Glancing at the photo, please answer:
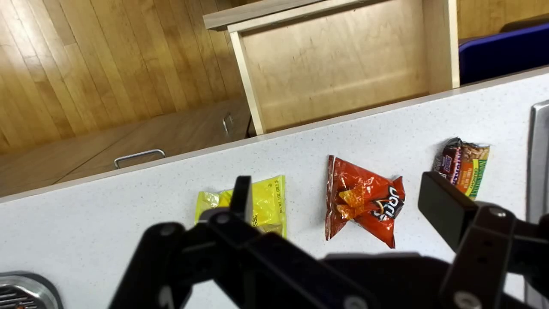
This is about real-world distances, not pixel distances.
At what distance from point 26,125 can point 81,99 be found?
31.0 centimetres

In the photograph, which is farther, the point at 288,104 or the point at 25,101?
the point at 25,101

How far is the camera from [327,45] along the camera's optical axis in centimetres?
60.2

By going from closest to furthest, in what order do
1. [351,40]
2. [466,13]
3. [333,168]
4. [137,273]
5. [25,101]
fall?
1. [137,273]
2. [333,168]
3. [351,40]
4. [466,13]
5. [25,101]

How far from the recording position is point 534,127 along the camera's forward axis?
19.61 inches

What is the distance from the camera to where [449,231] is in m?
0.134

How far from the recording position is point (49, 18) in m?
1.342

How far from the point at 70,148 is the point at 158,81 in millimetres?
465

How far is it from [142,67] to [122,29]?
0.168 meters

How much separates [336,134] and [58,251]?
537mm

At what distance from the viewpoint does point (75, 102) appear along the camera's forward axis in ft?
4.795

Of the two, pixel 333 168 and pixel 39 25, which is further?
pixel 39 25

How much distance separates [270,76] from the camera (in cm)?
61.1

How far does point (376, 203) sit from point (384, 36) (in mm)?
331

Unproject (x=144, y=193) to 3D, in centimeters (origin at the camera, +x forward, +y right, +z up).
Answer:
(53.2, -22.3, -6.6)

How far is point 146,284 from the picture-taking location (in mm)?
85

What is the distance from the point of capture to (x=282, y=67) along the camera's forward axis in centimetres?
60.9

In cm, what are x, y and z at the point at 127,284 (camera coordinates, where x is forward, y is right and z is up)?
(8.5, -4.0, -3.5)

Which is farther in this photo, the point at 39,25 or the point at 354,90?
the point at 39,25

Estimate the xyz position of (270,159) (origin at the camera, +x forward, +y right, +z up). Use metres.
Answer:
(0.513, -0.009, -0.007)

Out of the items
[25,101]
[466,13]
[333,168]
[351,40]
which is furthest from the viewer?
[25,101]

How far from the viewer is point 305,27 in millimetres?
594

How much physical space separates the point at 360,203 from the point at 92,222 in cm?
45.6
